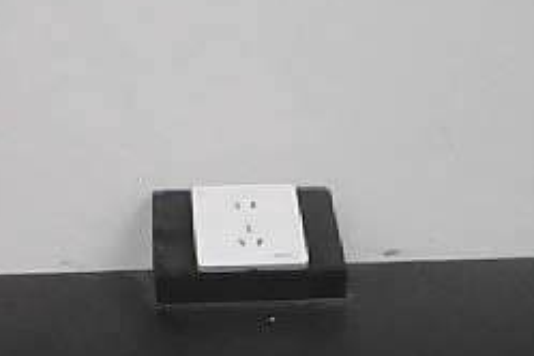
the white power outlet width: 9cm
